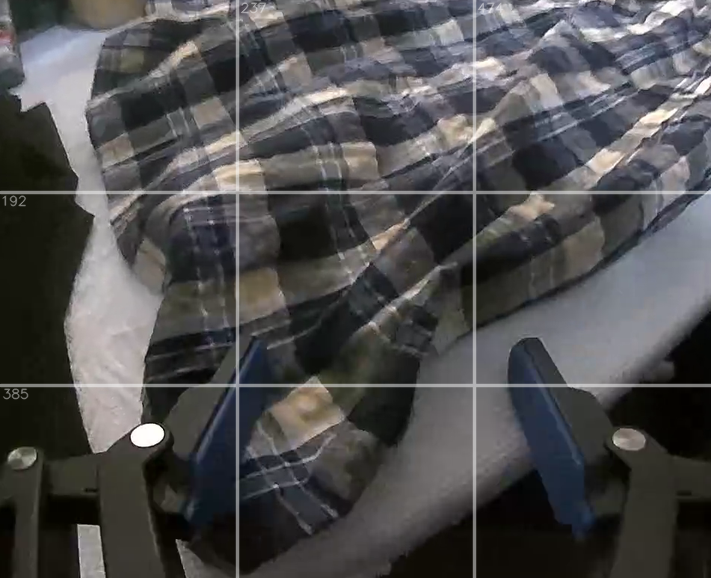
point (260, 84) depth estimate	8 inches
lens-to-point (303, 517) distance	4 inches
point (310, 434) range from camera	4 inches
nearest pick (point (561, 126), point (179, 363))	point (179, 363)
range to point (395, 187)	6 inches
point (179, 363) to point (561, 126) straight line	6 inches
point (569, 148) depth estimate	6 inches
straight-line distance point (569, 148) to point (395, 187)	3 inches
